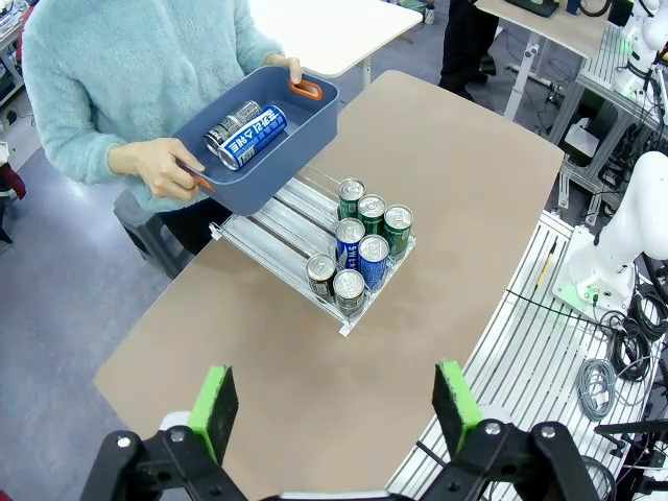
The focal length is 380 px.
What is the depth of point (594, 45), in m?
1.19
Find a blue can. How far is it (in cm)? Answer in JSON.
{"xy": [261, 130], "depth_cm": 62.9}
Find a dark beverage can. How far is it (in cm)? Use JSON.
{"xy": [398, 214], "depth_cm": 65.6}
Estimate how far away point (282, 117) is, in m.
0.65
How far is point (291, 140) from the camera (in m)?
0.59
